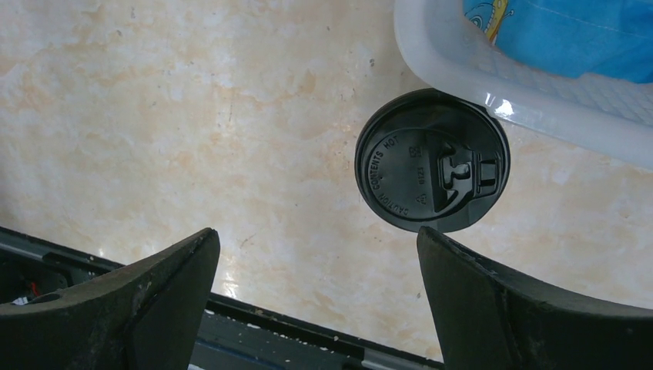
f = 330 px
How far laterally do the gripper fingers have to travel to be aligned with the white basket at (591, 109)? 13.1 cm right.
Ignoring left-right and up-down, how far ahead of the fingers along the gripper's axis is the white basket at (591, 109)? About 5.0 cm.
